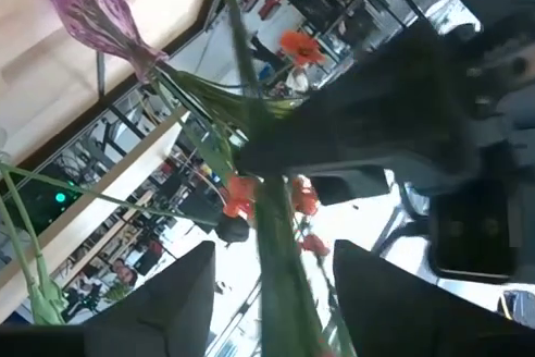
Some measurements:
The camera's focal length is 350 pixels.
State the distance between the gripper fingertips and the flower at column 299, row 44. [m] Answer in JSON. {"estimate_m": 0.193}
